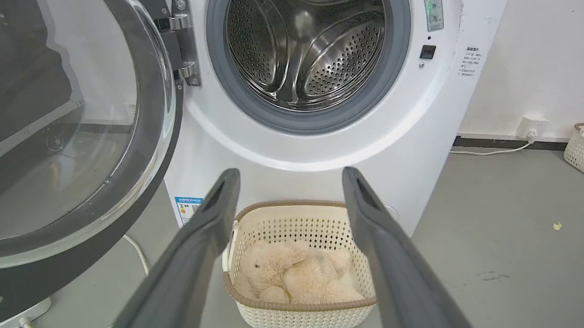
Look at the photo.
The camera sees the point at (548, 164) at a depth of 39.9 in.
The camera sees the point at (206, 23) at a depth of 16.5 in.
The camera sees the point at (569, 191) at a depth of 34.1 in.
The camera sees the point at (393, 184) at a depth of 22.4 in.
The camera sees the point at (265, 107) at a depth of 20.1 in.
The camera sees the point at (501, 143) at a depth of 43.0 in.
